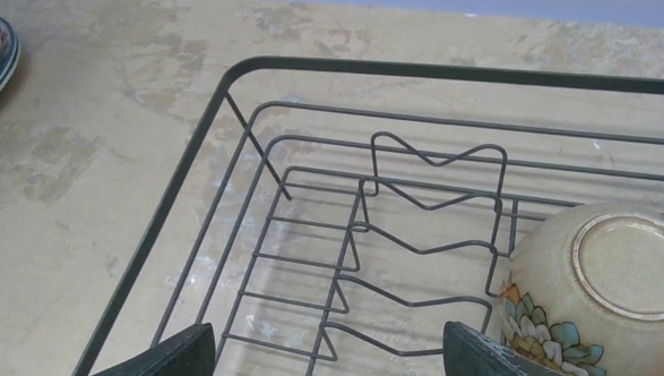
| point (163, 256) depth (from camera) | 0.38m |
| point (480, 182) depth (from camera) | 0.37m |
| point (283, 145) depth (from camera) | 0.43m |
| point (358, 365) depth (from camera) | 0.31m |
